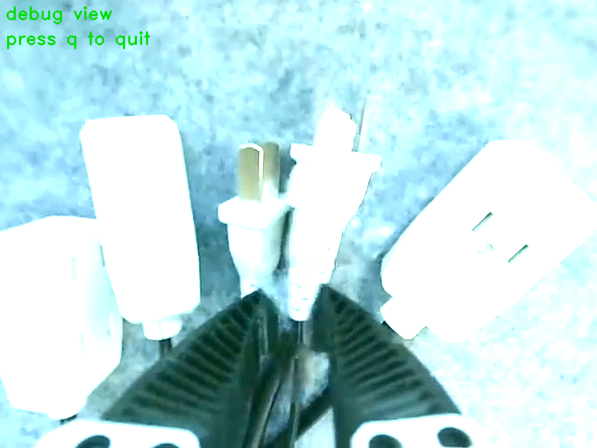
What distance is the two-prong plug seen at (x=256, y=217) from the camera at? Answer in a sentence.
It's 10.6 centimeters away.
